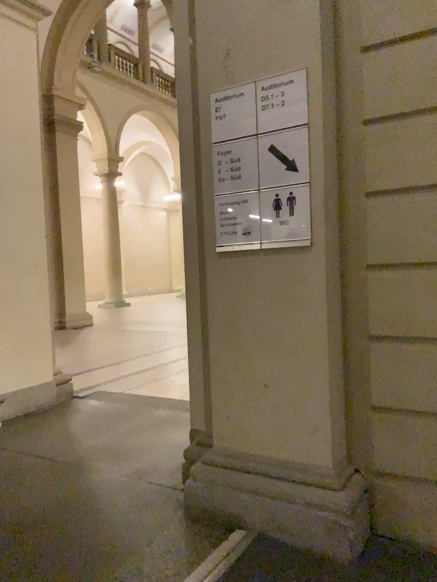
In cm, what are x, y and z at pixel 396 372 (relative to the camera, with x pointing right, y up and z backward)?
(70, -34, -188)

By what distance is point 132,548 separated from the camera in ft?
6.14

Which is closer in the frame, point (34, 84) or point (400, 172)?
point (400, 172)

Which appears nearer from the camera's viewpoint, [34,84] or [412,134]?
[412,134]

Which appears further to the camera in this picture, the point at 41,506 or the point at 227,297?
the point at 41,506

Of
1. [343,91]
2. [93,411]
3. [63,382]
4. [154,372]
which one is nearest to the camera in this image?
[343,91]

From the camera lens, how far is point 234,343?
2072 millimetres

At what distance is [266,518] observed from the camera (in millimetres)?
1910

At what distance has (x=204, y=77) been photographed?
7.15 feet

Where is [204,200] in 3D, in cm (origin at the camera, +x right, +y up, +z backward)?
(-6, 43, -244)

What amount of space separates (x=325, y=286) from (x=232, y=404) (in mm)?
662

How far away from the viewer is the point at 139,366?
4996mm

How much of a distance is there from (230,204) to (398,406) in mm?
1057

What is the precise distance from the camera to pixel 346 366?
6.57 ft

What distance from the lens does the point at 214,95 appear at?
6.76ft

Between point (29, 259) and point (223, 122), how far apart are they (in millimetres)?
2354

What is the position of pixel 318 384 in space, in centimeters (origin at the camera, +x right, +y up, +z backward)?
(40, -39, -189)

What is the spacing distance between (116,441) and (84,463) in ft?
1.15

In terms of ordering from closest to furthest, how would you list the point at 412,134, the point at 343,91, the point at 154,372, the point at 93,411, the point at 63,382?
the point at 412,134, the point at 343,91, the point at 93,411, the point at 63,382, the point at 154,372

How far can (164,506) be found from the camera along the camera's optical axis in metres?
2.18

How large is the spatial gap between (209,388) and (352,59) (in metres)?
1.50

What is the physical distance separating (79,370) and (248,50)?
367 centimetres

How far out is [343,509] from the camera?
179cm
